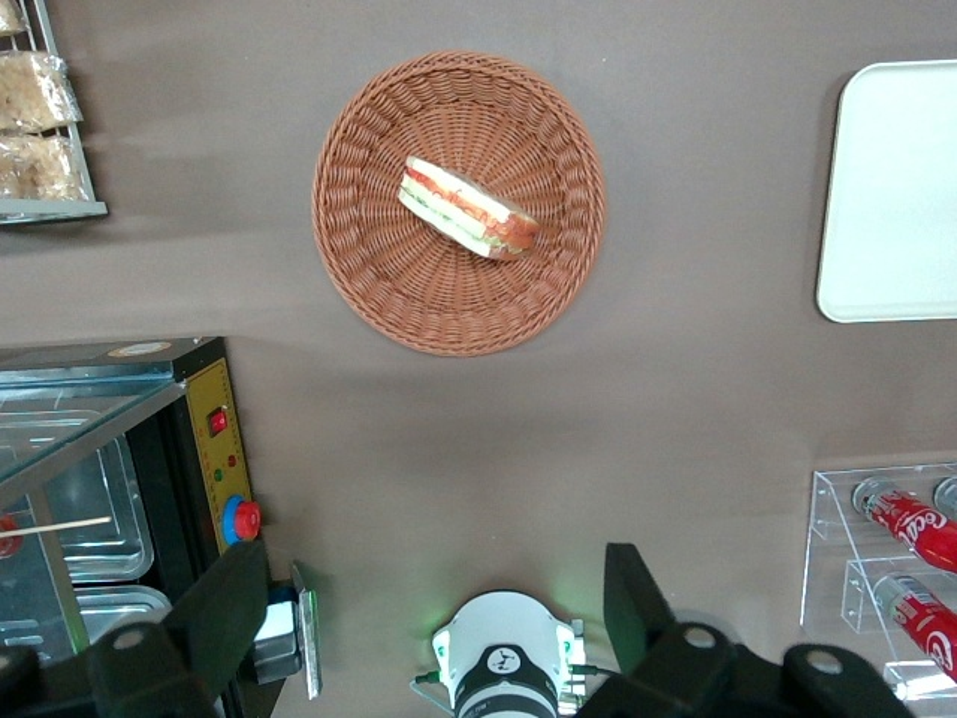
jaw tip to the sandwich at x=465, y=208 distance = 16.3 in
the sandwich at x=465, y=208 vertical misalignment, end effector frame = up: 5.2 in
